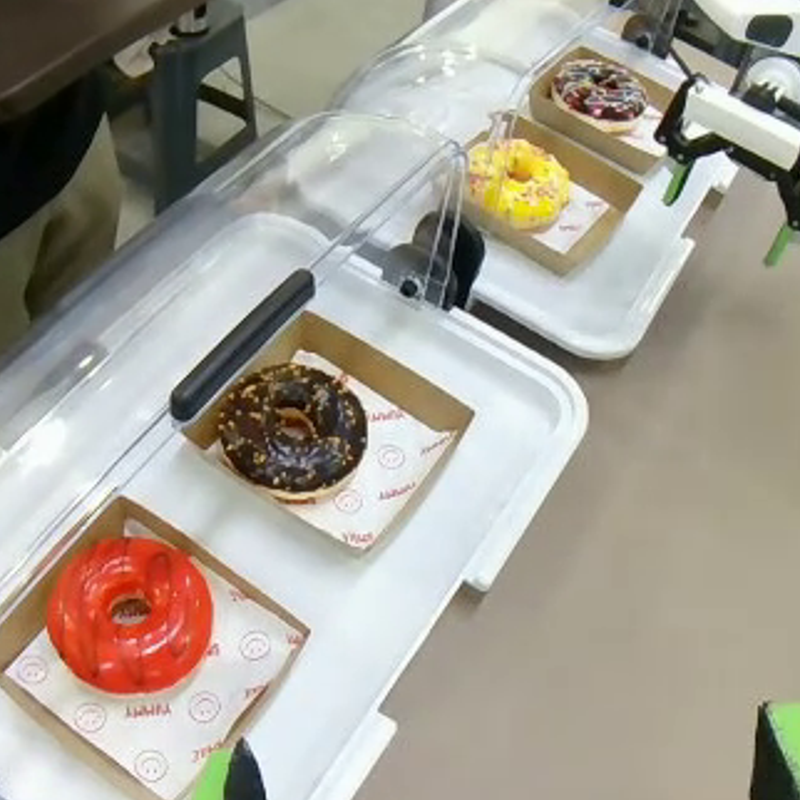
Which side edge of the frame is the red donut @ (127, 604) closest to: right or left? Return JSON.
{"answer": "left"}
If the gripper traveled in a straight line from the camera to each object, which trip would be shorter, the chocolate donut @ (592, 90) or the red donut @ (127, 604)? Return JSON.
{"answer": "the red donut"}
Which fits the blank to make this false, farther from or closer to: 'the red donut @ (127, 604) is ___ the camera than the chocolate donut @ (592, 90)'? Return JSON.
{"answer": "farther from"}
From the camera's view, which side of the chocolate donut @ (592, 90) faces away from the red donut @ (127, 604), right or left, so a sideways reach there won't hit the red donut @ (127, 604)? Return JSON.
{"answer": "right"}
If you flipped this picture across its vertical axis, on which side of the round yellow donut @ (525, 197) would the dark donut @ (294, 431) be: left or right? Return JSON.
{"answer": "right"}
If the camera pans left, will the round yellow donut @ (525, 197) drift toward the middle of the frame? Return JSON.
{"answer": "no"}
